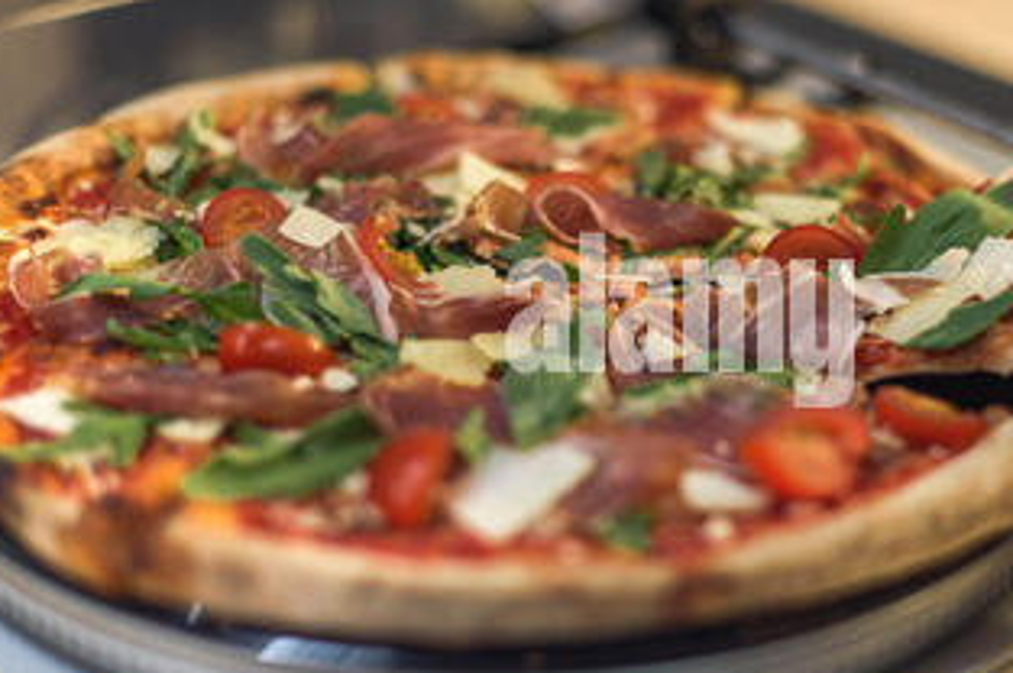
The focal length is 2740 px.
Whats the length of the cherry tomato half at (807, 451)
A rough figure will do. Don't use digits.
Three centimetres.
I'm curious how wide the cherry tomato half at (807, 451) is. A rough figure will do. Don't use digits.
Two centimetres.
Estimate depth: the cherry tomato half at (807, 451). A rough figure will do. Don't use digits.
Sixty-nine centimetres.
